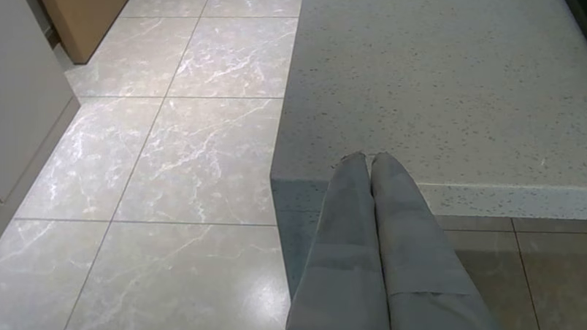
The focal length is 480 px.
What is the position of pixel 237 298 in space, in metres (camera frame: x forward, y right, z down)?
(1.235, -0.147, 0.352)

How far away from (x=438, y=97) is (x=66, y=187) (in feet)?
4.645

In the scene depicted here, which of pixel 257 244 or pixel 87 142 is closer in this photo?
pixel 257 244

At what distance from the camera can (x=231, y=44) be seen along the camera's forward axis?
2.129m

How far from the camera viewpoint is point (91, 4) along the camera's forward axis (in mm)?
2093

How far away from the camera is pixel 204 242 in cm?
137.1

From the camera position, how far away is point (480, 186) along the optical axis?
360mm

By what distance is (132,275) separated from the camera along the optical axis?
51.46 inches

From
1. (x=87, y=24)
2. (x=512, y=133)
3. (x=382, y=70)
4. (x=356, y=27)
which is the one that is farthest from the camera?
(x=87, y=24)

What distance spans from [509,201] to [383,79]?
17.0 centimetres

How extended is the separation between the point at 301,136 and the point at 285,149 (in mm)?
22

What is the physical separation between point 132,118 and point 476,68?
5.057ft

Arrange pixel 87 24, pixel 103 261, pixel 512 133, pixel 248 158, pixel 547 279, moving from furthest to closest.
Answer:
pixel 87 24
pixel 248 158
pixel 103 261
pixel 547 279
pixel 512 133

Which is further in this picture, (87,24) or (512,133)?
(87,24)

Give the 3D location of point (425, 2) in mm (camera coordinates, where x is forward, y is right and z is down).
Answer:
(562, 155, -191)

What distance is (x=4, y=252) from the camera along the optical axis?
138.9cm

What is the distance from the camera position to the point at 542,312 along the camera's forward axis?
1.139 metres

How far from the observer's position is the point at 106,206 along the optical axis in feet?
4.896

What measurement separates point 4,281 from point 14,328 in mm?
161

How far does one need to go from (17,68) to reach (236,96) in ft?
2.308

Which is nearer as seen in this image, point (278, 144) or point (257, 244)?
point (278, 144)

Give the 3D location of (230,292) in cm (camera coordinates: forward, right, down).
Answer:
(124.8, -16.7, 34.0)

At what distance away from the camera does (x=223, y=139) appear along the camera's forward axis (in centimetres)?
168.3
